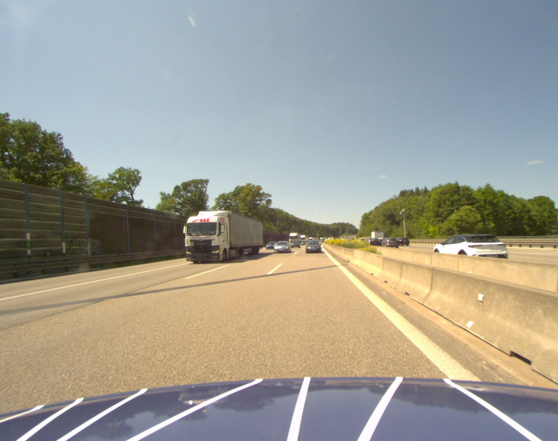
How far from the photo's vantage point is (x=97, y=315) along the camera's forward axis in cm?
701

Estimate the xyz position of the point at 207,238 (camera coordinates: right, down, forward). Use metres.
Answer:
(-4.91, 1.31, 19.92)

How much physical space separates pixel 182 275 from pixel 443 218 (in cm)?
5226

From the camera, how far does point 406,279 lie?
6.66 m

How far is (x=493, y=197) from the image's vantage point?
2712 inches

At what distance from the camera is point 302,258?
22.6 m

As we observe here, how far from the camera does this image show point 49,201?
58.2 ft

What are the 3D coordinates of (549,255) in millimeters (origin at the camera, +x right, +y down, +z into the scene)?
(9013, 1123, 8026)

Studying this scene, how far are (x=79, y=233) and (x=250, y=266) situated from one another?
11634mm

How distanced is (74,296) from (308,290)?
25.6ft

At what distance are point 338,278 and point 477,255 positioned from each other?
5.69 m

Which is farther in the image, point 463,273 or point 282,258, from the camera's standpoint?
point 282,258

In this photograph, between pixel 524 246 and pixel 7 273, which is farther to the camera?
pixel 7 273

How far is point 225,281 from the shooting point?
38.5 ft

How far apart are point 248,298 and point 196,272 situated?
8.41m

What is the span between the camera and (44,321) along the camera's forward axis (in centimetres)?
670

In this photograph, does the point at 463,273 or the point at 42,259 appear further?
the point at 42,259

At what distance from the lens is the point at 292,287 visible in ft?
30.8

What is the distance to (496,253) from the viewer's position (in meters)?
8.98

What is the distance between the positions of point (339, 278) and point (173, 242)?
80.4 feet

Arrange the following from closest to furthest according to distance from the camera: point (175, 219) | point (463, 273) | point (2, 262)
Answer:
point (463, 273)
point (2, 262)
point (175, 219)

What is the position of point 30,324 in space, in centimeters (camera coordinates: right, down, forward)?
(-537, 231, 643)

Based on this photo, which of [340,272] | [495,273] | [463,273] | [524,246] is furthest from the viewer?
[340,272]
